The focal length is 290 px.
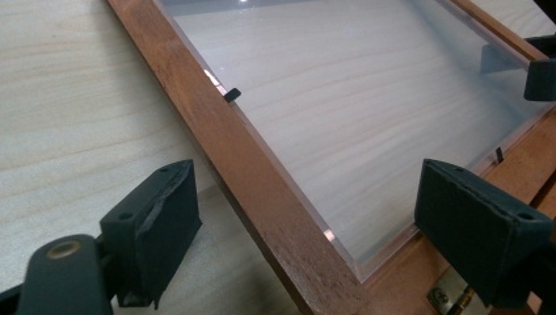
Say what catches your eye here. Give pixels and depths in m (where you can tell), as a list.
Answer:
- clear pane (341,85)
- wooden rail (217,131): 0.086 m

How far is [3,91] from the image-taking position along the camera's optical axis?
0.110 meters

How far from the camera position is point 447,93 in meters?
0.222

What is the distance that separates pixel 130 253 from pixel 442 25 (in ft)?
1.031

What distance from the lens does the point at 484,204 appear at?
0.069 m

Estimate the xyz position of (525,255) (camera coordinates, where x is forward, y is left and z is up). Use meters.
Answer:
(0.062, -0.054, -0.021)

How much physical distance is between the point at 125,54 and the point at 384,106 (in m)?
0.154

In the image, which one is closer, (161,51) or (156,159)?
(161,51)

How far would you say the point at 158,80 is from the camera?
0.303 ft

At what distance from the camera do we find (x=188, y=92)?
0.300ft

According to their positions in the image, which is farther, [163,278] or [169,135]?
[169,135]

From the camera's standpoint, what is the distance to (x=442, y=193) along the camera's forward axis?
83 millimetres

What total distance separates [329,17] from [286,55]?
6.0 centimetres

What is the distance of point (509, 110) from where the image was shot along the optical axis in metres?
0.245

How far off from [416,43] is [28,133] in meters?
0.260

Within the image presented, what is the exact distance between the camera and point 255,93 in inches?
6.02

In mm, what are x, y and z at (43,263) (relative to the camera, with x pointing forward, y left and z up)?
(53, 44, -20)

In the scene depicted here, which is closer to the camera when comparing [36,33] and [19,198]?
[19,198]
